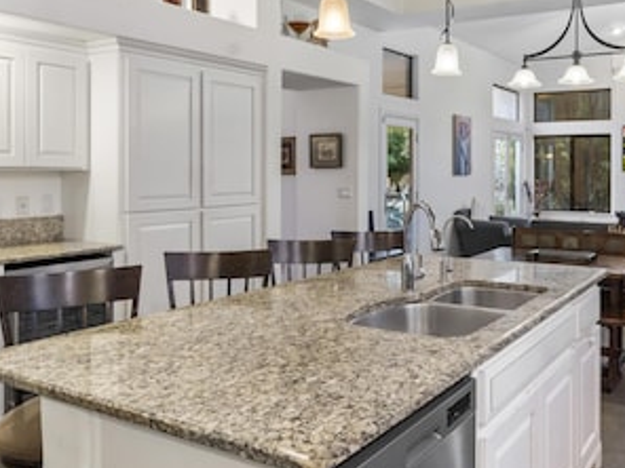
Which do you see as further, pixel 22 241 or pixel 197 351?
pixel 22 241

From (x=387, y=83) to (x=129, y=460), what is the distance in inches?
257

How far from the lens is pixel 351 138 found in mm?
5801

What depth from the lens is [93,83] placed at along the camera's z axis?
396 centimetres

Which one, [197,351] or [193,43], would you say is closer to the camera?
[197,351]

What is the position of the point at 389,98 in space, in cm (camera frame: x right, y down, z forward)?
(95, -165, 711)

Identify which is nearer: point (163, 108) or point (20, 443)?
point (20, 443)

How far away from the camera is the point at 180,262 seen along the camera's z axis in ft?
8.65

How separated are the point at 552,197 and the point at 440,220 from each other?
13.0ft

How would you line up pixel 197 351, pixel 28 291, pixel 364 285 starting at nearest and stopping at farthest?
pixel 197 351 < pixel 28 291 < pixel 364 285

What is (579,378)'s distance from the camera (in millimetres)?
2384

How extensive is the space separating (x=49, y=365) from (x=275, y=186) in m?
3.32

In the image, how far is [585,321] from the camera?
8.03 ft

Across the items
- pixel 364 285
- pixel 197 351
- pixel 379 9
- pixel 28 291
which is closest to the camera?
pixel 197 351

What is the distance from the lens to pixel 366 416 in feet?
3.88

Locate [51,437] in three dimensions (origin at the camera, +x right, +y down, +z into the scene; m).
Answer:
(-0.57, 0.45, 1.55)

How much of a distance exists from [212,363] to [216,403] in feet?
0.94

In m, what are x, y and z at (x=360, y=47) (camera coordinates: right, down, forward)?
(0.54, -2.05, 6.45)

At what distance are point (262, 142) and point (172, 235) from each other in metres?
1.03

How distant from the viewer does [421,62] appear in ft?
25.4

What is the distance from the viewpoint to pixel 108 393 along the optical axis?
1400mm

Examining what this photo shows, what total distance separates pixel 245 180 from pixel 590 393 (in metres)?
2.91

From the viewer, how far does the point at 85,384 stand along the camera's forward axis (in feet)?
4.81
